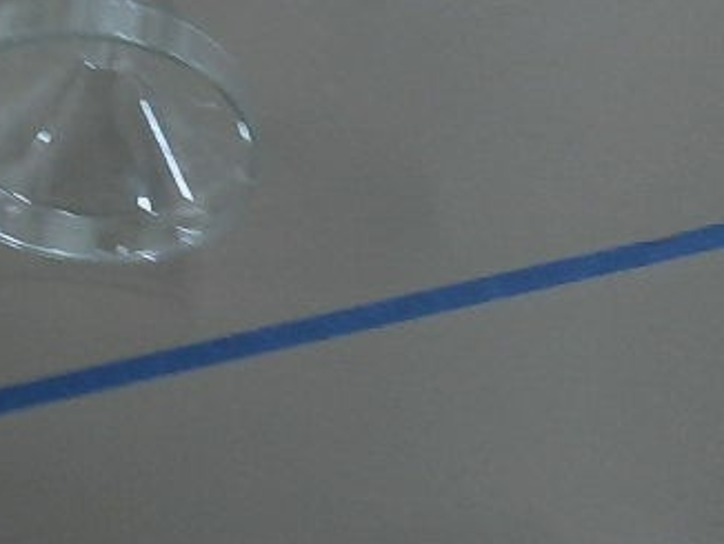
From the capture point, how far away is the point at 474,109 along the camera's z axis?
41.0 cm

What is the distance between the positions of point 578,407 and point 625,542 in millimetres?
53

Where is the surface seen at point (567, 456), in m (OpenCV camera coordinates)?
(0.077, 0.070, 0.407)

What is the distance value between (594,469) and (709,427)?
50mm

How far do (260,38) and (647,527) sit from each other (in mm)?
237

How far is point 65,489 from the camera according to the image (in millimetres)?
364

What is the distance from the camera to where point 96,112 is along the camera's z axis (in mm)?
376

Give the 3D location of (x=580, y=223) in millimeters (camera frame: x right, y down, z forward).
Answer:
(84, -19, 417)

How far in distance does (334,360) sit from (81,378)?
9.4 centimetres

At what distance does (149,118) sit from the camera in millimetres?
381

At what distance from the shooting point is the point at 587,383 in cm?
41.2

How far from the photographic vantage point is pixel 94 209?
374mm

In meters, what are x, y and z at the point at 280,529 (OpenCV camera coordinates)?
(-0.030, 0.094, 0.381)

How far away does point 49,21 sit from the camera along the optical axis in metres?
0.375

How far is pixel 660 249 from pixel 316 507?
16.8 cm

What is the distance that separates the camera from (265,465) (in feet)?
1.250

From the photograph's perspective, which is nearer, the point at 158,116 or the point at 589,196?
the point at 158,116

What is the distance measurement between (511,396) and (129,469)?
0.146 m

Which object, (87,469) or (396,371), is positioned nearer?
(87,469)

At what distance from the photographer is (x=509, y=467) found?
402 millimetres

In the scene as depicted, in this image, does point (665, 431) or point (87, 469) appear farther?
point (665, 431)
